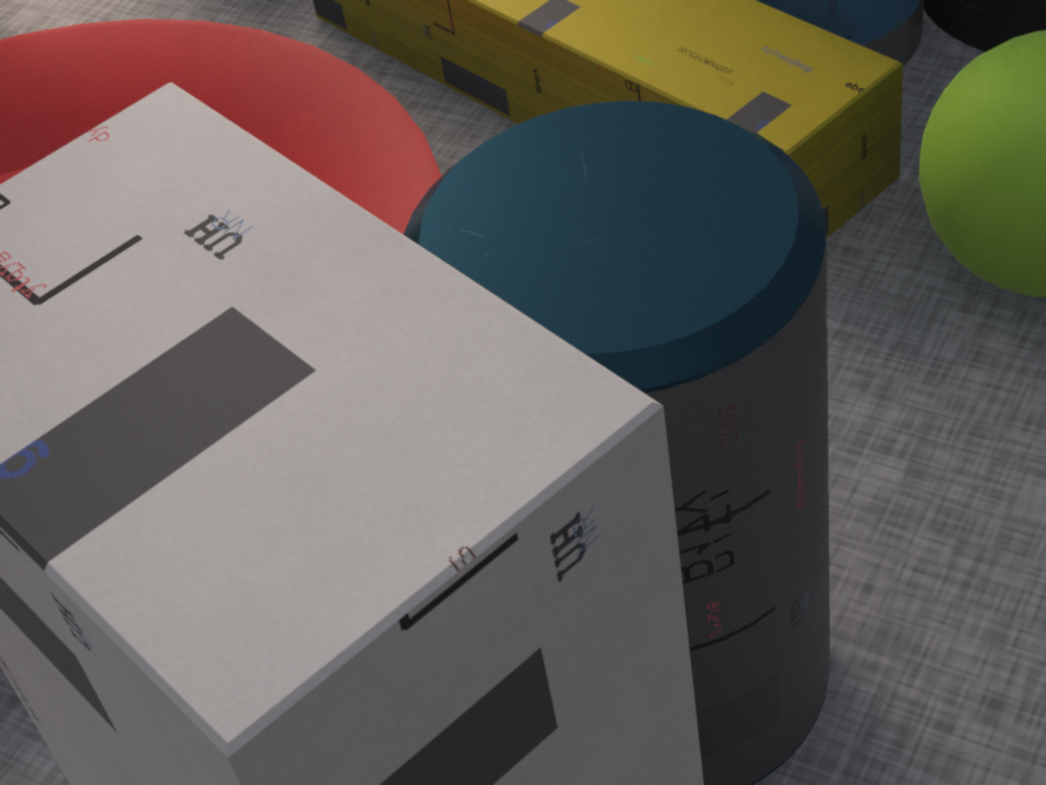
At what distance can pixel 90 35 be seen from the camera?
0.515 m

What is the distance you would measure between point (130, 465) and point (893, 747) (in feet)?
0.626

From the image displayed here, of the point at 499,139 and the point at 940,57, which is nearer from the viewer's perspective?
the point at 499,139

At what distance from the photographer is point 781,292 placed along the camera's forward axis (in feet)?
0.837

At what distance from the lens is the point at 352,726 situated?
18.3cm

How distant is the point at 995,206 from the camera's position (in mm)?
383

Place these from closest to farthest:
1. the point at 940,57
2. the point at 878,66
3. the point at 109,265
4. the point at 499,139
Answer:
the point at 109,265 → the point at 499,139 → the point at 878,66 → the point at 940,57

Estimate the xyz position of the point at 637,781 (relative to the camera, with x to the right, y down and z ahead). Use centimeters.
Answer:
(1.5, 5.2, 23.6)

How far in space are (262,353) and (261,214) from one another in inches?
1.02

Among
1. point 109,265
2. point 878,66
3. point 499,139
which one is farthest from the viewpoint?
point 878,66

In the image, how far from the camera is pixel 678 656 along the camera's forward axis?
0.745 feet

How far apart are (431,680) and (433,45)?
1.085ft

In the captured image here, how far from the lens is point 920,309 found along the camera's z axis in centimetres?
41.8

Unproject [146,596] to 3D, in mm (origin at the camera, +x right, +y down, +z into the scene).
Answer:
(-40, 21, 185)

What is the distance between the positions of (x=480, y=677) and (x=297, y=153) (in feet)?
0.981

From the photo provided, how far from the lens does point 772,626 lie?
0.988ft

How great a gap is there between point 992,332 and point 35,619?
0.850 ft

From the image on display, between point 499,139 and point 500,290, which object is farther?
point 499,139

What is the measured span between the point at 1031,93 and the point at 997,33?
0.102 metres

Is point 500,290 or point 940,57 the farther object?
point 940,57

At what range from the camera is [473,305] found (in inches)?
8.22

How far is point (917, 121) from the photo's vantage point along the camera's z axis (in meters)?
0.465

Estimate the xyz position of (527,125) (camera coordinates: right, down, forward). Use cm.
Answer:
(0.1, -4.4, 28.7)
